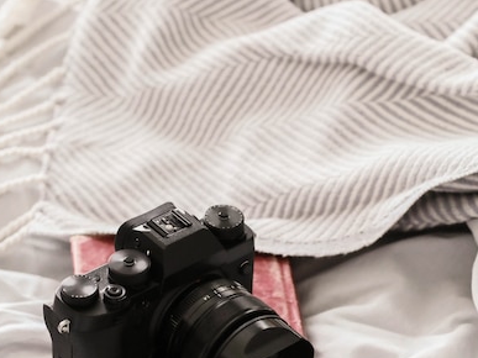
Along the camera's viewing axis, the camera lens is 84.3cm out.
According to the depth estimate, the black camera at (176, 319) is 87.3cm from the camera.
